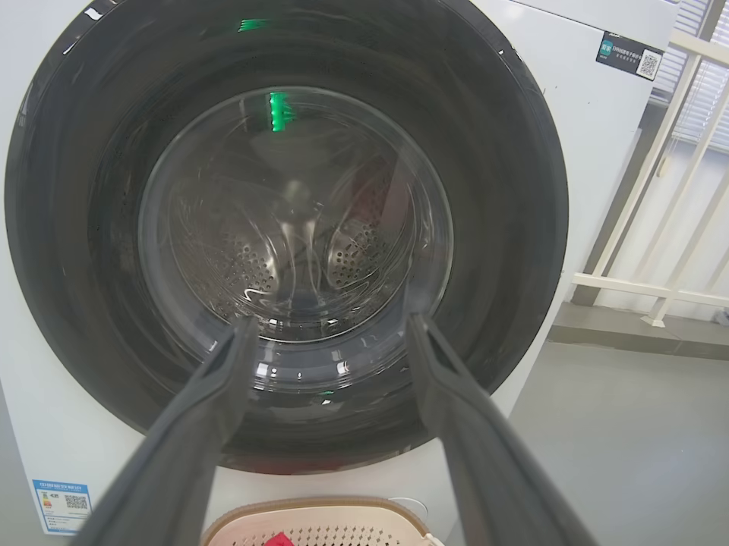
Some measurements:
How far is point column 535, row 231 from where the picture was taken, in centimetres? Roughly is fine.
35 centimetres

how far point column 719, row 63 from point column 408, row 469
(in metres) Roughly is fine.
1.70 metres

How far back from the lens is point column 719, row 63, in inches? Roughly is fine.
51 inches

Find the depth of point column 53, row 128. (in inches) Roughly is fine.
10 inches

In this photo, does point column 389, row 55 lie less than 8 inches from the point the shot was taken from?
no

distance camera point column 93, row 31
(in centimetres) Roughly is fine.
24 centimetres

